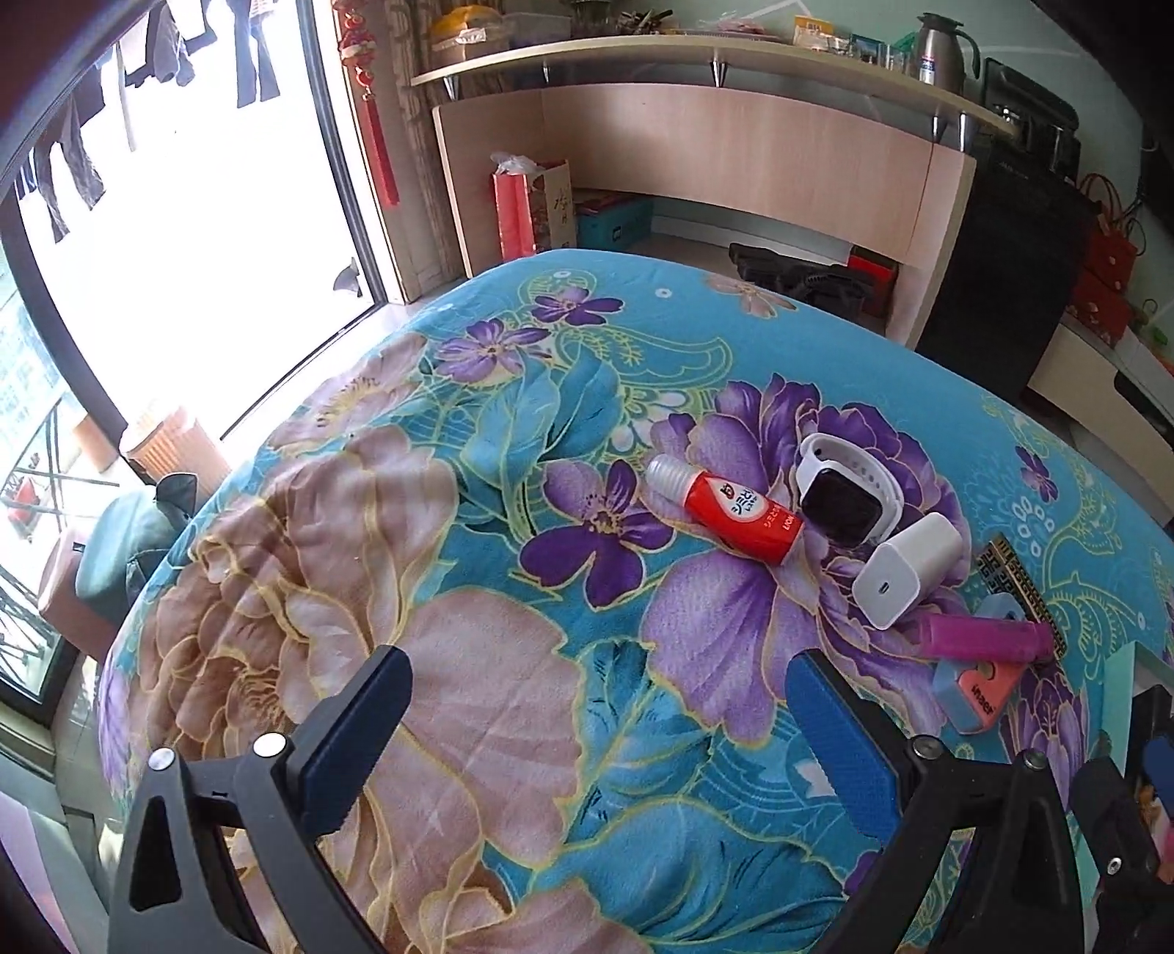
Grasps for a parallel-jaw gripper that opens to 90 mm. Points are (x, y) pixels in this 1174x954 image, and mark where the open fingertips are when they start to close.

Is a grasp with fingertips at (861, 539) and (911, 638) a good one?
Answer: Yes

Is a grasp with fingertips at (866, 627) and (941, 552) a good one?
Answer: Yes

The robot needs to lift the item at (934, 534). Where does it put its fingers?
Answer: [[848, 550], [942, 605]]

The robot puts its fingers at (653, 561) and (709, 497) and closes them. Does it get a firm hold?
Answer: No

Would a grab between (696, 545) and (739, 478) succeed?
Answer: Yes

